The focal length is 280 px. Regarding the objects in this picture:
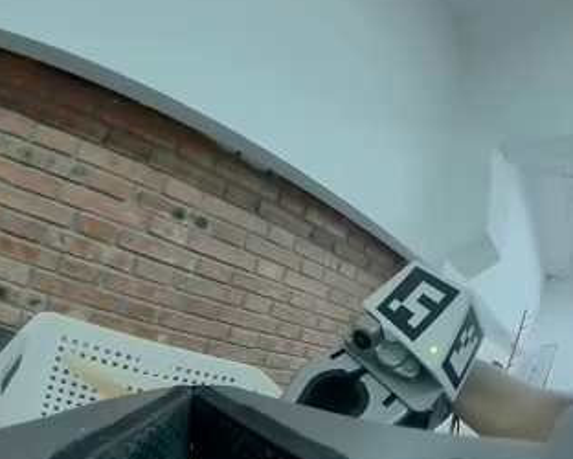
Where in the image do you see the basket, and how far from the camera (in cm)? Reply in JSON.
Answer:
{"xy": [13, 379], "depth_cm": 15.9}

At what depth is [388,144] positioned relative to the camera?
106.5 centimetres

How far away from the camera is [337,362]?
245 mm

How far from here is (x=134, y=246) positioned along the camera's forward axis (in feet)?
2.10

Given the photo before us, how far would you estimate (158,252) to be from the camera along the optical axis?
68.2 centimetres

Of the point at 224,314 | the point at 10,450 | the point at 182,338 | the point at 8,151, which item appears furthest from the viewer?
the point at 224,314

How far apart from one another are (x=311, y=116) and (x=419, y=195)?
2.165 ft

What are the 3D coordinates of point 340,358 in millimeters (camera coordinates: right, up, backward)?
(54, -116, -247)

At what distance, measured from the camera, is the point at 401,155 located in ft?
3.68

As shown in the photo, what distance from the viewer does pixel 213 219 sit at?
782 millimetres

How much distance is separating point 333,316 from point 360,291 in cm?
18.3

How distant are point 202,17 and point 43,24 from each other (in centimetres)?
38.8

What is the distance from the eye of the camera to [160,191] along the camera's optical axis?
0.68 m

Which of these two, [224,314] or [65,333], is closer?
[65,333]

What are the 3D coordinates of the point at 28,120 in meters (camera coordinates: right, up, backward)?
(-0.593, 0.290, -0.453)

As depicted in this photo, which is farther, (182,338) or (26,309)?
(182,338)

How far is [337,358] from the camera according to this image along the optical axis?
0.816 ft

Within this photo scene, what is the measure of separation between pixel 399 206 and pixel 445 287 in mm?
971
